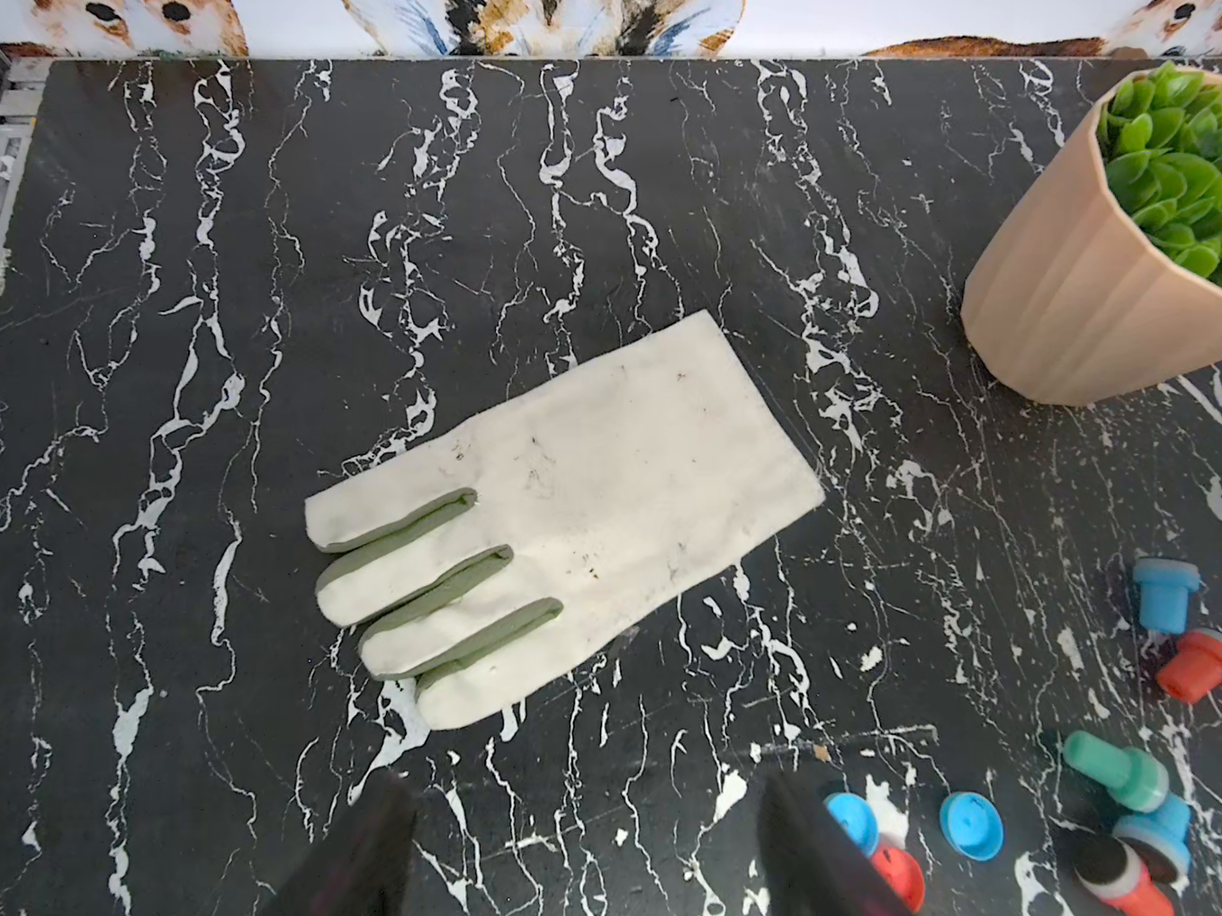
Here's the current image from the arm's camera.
Query: What is the maximum extent of the white glove, in metres?
Result: 0.237 meters
Query: Please work out how wide the white glove is. Give it in metres.
Result: 0.132 meters
Query: Find the distance between the beige pot and the camera. Give it in metres.
Result: 0.300 meters
